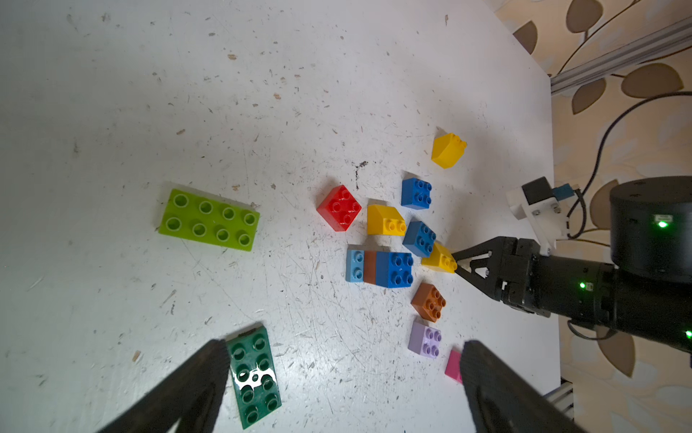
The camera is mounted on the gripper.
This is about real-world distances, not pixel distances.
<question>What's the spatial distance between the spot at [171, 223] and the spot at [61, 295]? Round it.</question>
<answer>0.07 m</answer>
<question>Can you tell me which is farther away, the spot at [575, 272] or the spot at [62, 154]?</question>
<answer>the spot at [575, 272]</answer>
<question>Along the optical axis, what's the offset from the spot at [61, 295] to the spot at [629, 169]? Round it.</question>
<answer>0.40 m</answer>
